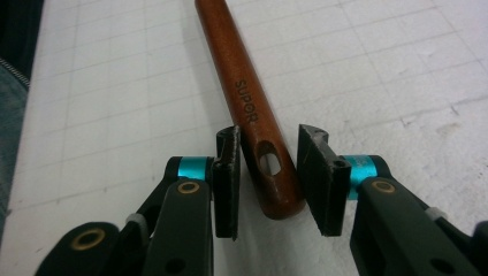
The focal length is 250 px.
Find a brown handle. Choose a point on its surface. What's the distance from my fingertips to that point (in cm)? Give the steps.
Where the fingertips would meet: at (264, 152), depth ≈ 11.2 cm
Brown handle: at (280, 197), depth ≈ 8.4 cm
Ahead = object depth - fingertip depth = 8.4 - 11.2 = -2.8 cm
Right of the fingertips ≈ 0.3 cm
Down from the fingertips ≈ 1.4 cm
Total distance = sqrt(ahead^2 + right^2 + down^2) = sqrt((-2.8)^2 + 0.3^2 + 1.4^2) = 3.1 cm
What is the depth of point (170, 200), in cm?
6.2
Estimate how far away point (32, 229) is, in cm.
11.5
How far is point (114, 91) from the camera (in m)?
0.141
